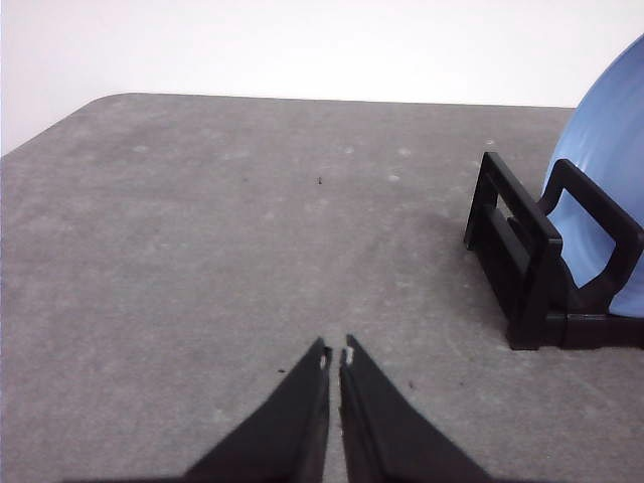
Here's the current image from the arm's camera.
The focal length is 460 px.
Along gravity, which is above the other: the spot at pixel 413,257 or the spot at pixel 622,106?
The spot at pixel 622,106 is higher.
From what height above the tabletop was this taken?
The camera is at 207 mm.
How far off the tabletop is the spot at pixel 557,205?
It's 44 mm up.
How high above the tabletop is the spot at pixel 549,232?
It's 79 mm up.
